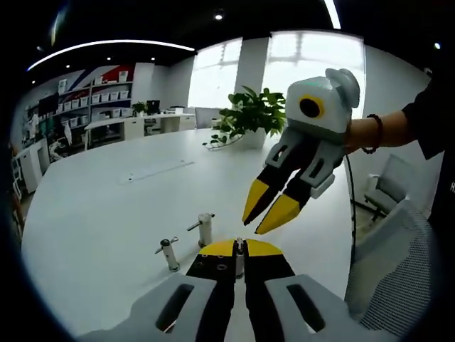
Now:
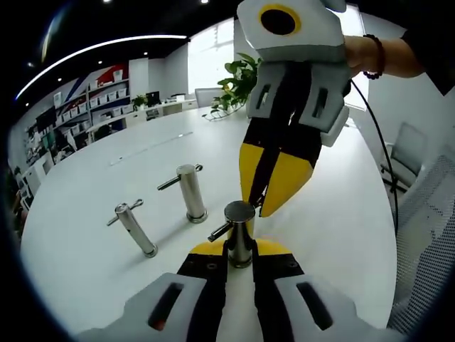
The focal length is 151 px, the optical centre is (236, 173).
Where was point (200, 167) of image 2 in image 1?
[213, 214]
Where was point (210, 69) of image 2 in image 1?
[211, 86]
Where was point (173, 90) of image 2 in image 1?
[173, 101]
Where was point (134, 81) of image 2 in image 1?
[137, 85]
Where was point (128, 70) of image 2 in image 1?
[133, 73]
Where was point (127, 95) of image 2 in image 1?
[128, 98]
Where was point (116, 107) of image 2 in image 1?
[116, 108]
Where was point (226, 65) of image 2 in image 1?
[230, 96]
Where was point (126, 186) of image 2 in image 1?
[142, 211]
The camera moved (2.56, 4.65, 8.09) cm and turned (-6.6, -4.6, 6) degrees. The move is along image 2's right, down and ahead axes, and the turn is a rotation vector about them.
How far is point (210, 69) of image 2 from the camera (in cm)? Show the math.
Same point in image 1: (211, 86)
Lens distortion: too large to triangulate
Depth ~ 306.5 cm
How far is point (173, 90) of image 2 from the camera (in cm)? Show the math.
Same point in image 1: (173, 101)
Lens distortion: too large to triangulate
Depth ~ 434.0 cm
